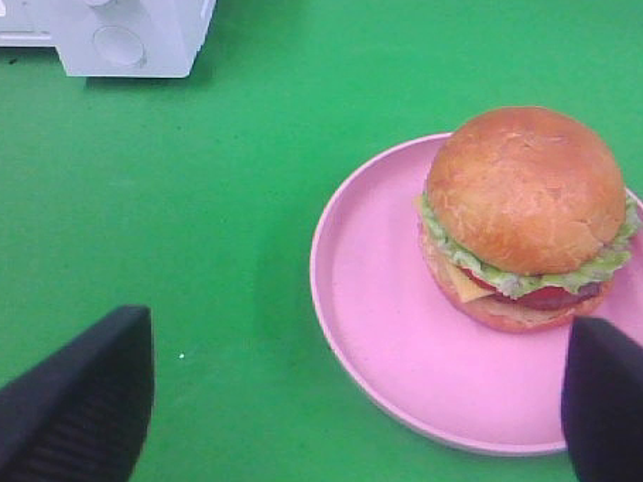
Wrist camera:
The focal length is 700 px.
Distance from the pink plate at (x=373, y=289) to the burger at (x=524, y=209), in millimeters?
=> About 114 millimeters.
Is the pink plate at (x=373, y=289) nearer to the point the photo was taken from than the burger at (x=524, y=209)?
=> Nope.
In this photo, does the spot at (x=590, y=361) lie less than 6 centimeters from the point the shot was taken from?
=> Nope.
